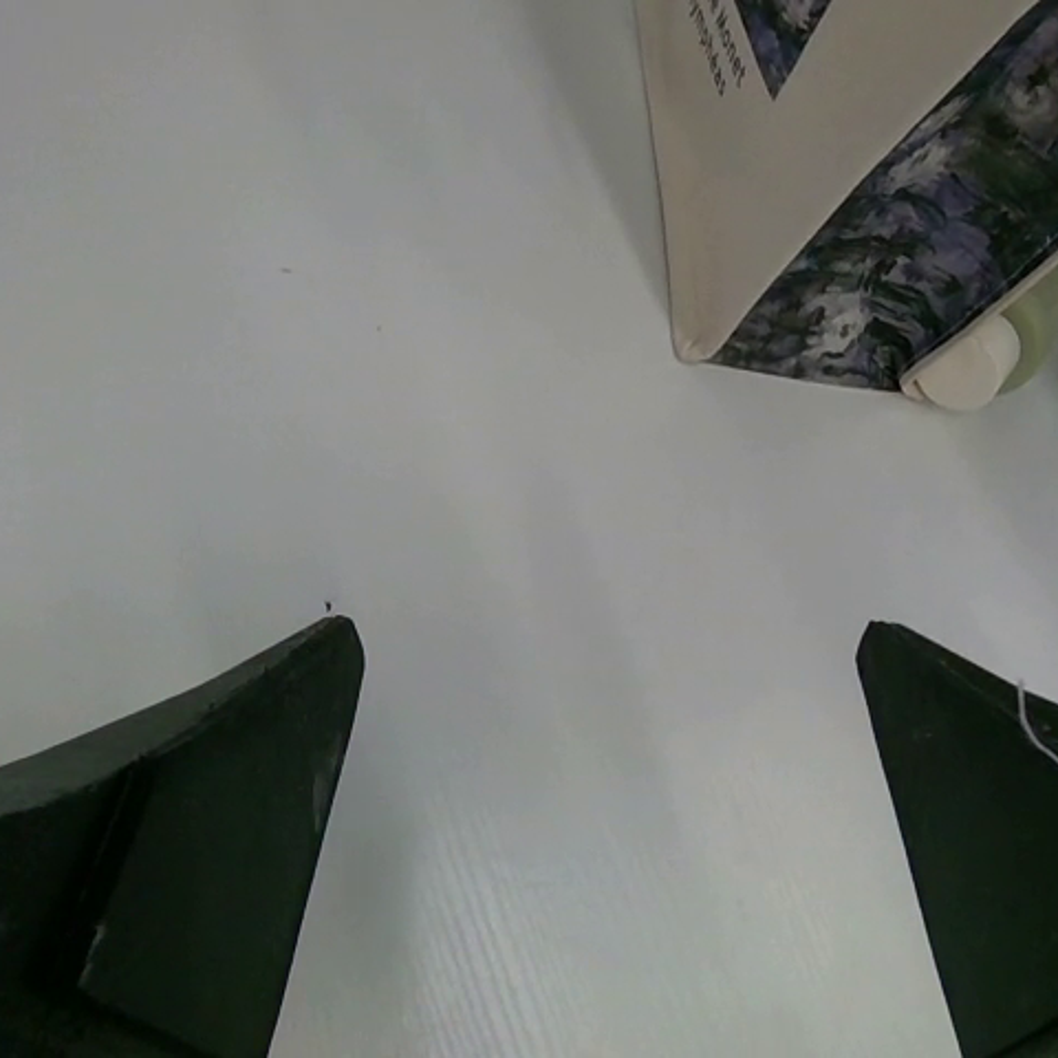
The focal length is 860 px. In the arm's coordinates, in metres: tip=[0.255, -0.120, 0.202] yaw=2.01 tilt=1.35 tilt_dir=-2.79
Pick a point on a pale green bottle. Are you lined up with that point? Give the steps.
Pale green bottle: at (1015, 351)
Going straight down, the gripper lands at: (420, 810)
Gap right in the image: about 0.280 m
Gap up in the image: about 0.250 m
Image right, in the arm's axes = (cos(yaw), sin(yaw)) = (cos(2.01), sin(2.01)) = (-0.425, 0.905)
Image up, in the arm's axes = (-sin(yaw), cos(yaw)) = (-0.905, -0.425)
Move = gap right * image right + gap up * image up = 0.280 * (-0.425, 0.905) + 0.250 * (-0.905, -0.425) = (-0.345, 0.147) m
New position = tip + move = (0.255, -0.120) + (-0.345, 0.147) = (-0.090, 0.027) m
Length of the move = sqrt((-0.345)^2 + 0.147^2) = 0.375 m
Lined up (within 0.02 m)? 0.375 >= 0.02, so no
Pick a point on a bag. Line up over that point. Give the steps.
Bag: at (845, 199)
Going straight down, the gripper lands at: (420, 810)
Gap right in the image: about 0.122 m
Gap up in the image: about 0.229 m
Image right, in the arm's axes = (cos(yaw), sin(yaw)) = (cos(2.01), sin(2.01)) = (-0.425, 0.905)
Image up, in the arm's axes = (-sin(yaw), cos(yaw)) = (-0.905, -0.425)
Move = gap right * image right + gap up * image up = 0.122 * (-0.425, 0.905) + 0.229 * (-0.905, -0.425) = (-0.259, 0.013) m
New position = tip + move = (0.255, -0.120) + (-0.259, 0.013) = (-0.004, -0.107) m
Length of the move = sqrt((-0.259)^2 + 0.013^2) = 0.259 m
Lined up already (within 0.02 m)? 0.259 >= 0.02, so no
